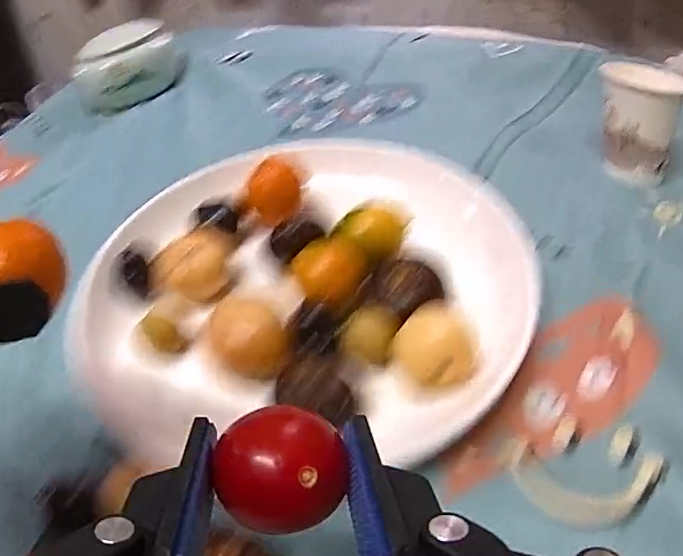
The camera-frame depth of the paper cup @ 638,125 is 31.9 centimetres.
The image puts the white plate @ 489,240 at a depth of 28.8 centimetres.
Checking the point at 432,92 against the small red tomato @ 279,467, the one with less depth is the small red tomato @ 279,467.
